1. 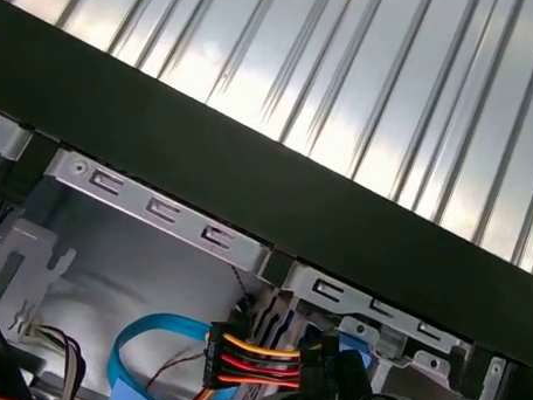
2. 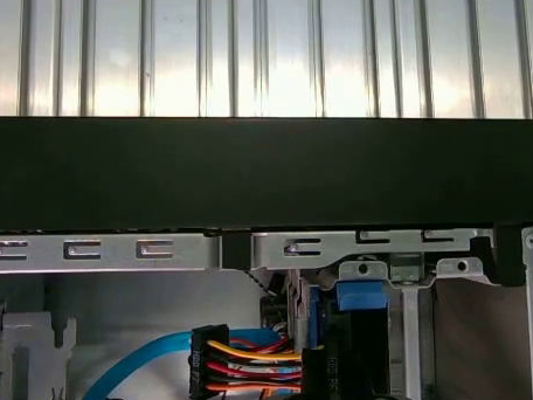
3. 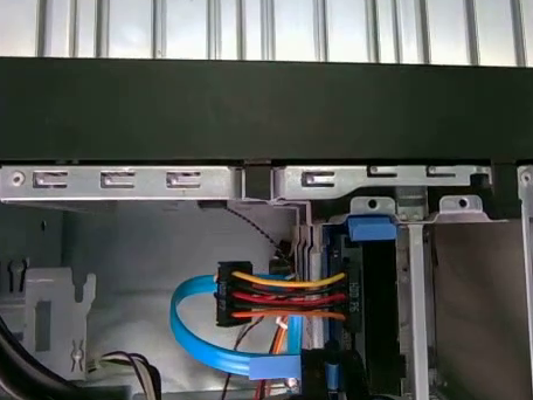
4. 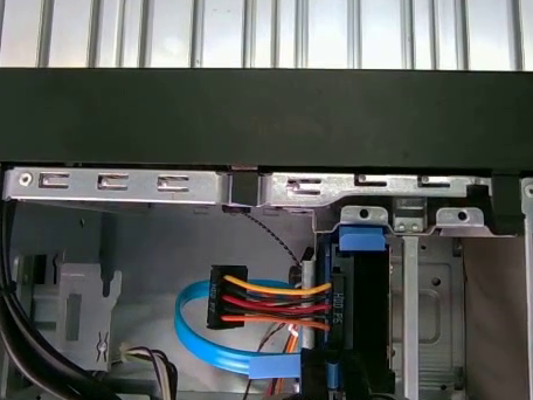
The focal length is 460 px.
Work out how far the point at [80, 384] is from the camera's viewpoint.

about 23.3 centimetres

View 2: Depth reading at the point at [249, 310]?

about 31.4 centimetres

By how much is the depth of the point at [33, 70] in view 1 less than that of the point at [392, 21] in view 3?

17.7 centimetres

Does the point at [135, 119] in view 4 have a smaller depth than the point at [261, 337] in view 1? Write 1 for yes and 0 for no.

1

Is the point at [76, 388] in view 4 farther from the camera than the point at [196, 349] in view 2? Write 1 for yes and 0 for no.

1

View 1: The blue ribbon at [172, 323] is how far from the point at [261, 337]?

about 6.2 centimetres

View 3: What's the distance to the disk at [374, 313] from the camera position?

about 17.5 centimetres

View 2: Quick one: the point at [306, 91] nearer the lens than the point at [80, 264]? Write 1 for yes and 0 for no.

0

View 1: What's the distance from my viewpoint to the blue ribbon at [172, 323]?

about 21.8 centimetres

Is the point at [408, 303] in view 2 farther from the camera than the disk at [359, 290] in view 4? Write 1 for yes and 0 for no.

1

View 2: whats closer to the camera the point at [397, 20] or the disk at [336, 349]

the disk at [336, 349]

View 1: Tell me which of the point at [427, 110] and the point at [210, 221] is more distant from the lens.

the point at [427, 110]

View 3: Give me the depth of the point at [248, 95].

about 16.0 centimetres

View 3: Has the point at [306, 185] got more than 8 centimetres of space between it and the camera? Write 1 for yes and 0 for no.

1

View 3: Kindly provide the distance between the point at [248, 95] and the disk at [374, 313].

about 9.3 centimetres

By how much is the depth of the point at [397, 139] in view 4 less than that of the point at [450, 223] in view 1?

21.3 centimetres

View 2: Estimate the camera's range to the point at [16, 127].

about 14.7 centimetres

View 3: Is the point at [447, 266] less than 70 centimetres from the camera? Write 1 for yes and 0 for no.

1

